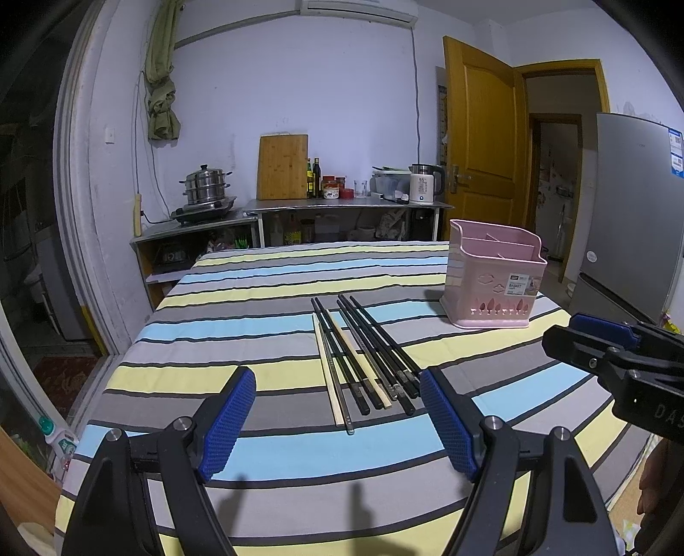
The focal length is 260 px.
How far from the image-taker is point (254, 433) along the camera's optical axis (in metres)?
0.208

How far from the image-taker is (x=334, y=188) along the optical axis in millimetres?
1562

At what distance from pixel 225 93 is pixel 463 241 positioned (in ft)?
5.889

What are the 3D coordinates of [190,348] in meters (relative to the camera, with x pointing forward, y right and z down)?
(0.311, -0.200, 0.067)

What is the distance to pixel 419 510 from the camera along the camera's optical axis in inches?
5.57

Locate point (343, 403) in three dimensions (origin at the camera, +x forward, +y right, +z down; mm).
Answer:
(243, 4, 103)

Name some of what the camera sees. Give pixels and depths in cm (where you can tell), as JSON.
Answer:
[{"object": "wooden door", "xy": [479, 128], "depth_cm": 129.1}, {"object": "striped tablecloth", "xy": [240, 325], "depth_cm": 36.2}, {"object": "pink divided utensil basket", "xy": [494, 276], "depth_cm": 31.5}, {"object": "fridge", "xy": [633, 214]}]

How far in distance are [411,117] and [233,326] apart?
1911 millimetres

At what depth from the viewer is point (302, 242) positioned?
1.659 m

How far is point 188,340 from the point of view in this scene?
32.4cm

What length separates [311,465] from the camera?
0.183 meters

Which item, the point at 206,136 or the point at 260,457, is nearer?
the point at 260,457

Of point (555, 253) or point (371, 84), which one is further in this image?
point (555, 253)

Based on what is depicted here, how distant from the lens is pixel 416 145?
1.632 meters

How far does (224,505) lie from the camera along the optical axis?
0.462 feet

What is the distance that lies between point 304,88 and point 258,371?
5.914ft

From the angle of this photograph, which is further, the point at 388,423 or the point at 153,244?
the point at 153,244

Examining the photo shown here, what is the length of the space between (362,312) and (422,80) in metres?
2.010
